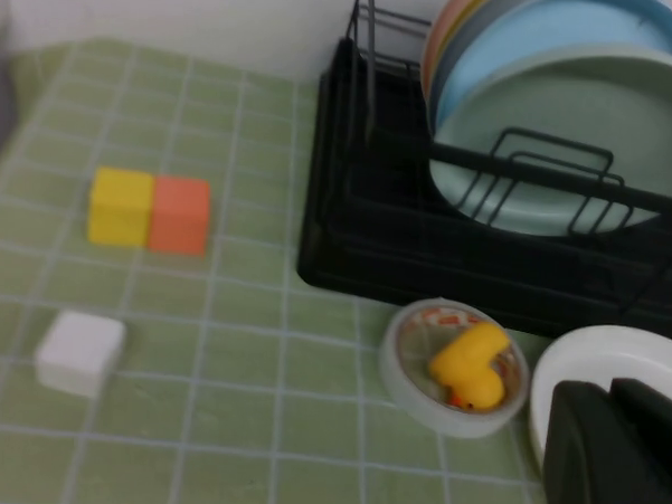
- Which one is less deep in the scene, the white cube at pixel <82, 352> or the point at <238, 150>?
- the white cube at pixel <82, 352>
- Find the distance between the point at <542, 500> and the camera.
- around 40.0 centimeters
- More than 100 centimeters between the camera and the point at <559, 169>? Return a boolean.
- false
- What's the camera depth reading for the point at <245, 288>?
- around 46.2 centimeters
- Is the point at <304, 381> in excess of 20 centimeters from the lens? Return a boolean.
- true
